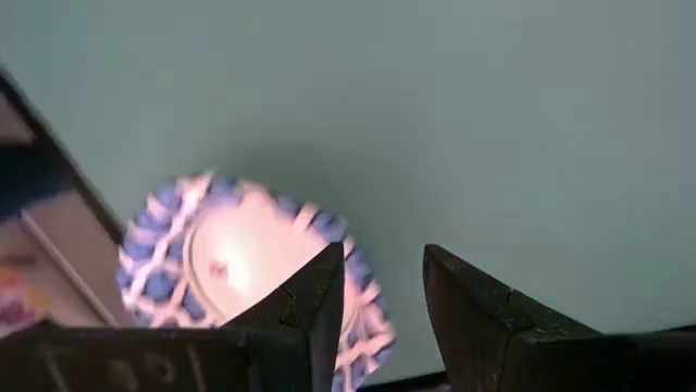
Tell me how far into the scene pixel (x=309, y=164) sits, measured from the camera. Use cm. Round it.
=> 22
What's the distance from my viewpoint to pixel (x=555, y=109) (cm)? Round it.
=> 17
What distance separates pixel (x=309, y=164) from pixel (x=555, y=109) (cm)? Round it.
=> 14
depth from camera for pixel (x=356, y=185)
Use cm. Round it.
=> 21
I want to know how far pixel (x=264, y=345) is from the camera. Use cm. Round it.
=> 4
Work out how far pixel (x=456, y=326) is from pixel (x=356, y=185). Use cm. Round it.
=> 14
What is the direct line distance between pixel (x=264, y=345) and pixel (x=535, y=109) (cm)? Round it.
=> 18
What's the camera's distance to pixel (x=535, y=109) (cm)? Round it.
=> 18
